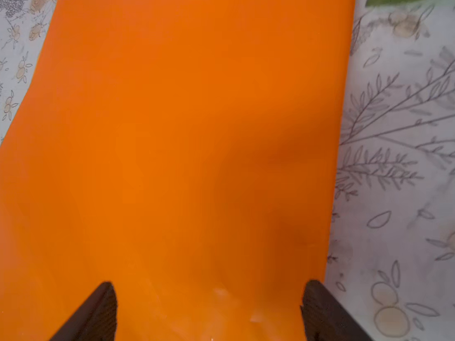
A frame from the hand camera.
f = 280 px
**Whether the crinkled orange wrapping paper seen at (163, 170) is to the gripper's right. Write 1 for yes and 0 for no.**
0

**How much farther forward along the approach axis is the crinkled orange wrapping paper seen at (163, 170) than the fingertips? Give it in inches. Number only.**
3.3

